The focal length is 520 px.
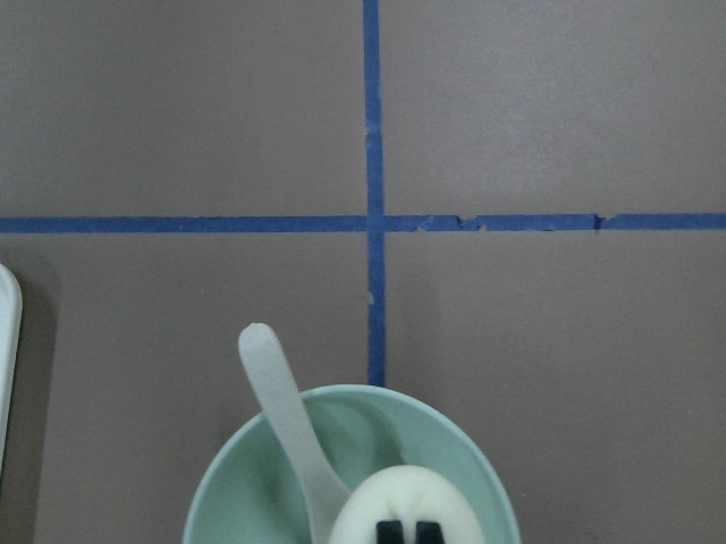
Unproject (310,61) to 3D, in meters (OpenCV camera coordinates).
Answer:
(-0.034, -0.131, 0.329)

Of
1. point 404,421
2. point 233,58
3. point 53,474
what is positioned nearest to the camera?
point 404,421

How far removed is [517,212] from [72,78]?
28.9 cm

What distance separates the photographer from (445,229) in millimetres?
300

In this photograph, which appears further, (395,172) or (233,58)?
(233,58)

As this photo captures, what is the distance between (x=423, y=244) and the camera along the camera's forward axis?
0.978 feet

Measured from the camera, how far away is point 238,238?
303 millimetres

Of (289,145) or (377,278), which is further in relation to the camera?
(289,145)

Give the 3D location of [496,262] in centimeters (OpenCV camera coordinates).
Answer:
(7.4, -0.4, 29.4)

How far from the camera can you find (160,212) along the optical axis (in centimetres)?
30.8

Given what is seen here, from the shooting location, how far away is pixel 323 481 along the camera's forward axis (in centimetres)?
23.0

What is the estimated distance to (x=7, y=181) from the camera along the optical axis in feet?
1.04

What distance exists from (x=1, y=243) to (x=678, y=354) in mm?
386

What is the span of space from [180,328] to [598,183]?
9.90 inches

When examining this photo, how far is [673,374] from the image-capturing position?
0.908 ft

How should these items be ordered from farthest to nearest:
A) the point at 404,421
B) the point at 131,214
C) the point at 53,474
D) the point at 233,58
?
the point at 233,58 → the point at 131,214 → the point at 53,474 → the point at 404,421

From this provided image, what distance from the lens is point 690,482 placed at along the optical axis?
0.865 ft

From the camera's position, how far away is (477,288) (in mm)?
291

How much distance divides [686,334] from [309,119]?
0.25 meters

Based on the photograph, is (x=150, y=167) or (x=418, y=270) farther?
(x=150, y=167)

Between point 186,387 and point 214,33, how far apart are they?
22.2 cm

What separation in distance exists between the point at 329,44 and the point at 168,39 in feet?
0.34

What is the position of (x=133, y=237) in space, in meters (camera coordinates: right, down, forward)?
(-0.134, -0.019, 0.305)
